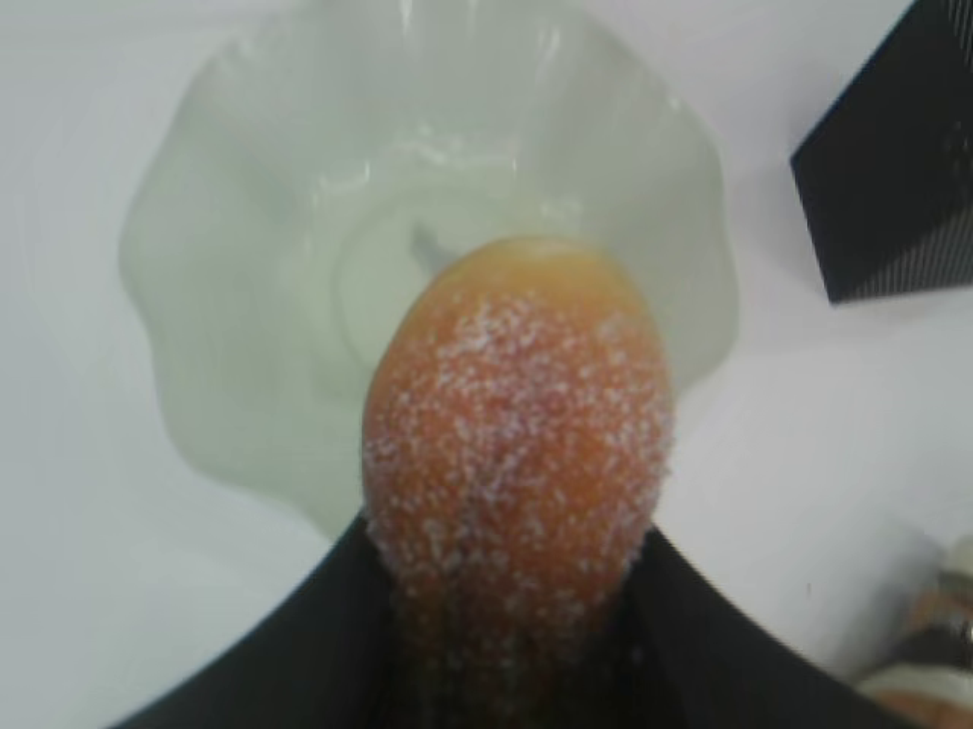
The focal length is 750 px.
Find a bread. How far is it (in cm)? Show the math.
Location: (517, 486)
Endpoints: (363, 473), (658, 493)
Apparent size = √((658 − 363)² + (493 − 473)²) = 296 px
Real size ≈ 3.8 cm
Depth = focal length × real size / apparent size = 750 × 3.8 / 296 = 9.6 cm
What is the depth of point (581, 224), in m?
0.321
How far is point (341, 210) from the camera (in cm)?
31.9
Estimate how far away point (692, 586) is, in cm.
8.7
